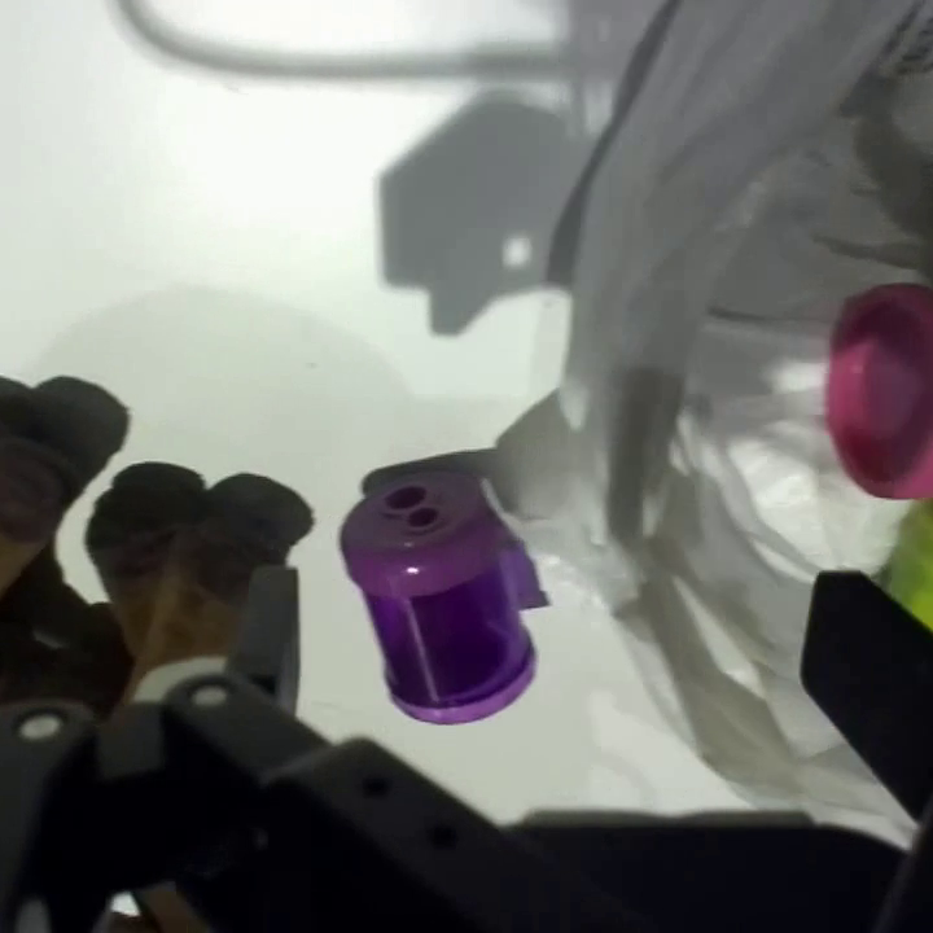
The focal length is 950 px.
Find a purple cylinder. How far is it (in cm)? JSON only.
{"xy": [439, 568], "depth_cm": 23.8}
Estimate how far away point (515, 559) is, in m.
0.249
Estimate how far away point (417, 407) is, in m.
0.270
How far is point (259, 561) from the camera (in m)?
0.264
